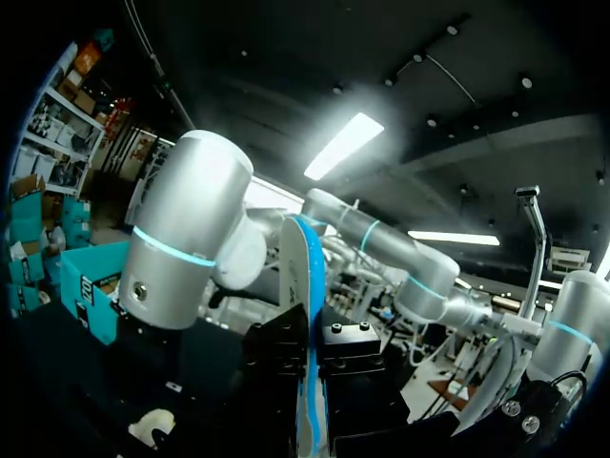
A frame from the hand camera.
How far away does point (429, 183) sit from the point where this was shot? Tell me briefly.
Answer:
Approximately 2.78 m.
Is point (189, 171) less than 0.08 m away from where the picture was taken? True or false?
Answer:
False
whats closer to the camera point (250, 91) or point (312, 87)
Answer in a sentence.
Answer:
That would be point (312, 87).
